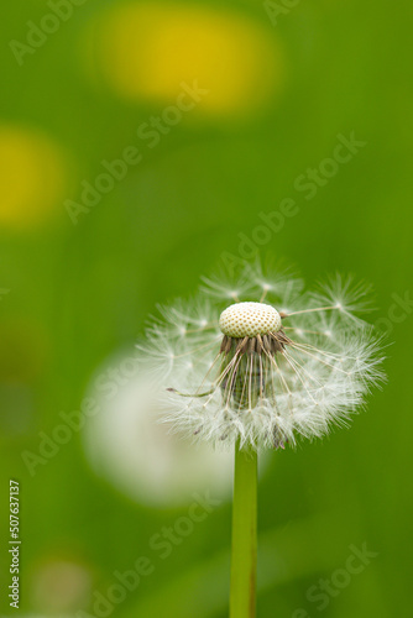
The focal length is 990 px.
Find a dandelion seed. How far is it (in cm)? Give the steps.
Position in the image: (265, 360)
Edges: (153, 370), (378, 347)
Apparent size = sqrt((378 - 153)^2 + (370 - 347)^2) = 226 px
Actual size ≈ 4.2 cm
Distance = focal length * actual size / apparent size = 990 * 4.2 / 226 = 18.4 cm
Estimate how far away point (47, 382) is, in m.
0.229
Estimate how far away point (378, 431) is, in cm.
22.1
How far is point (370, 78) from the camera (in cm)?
22.7
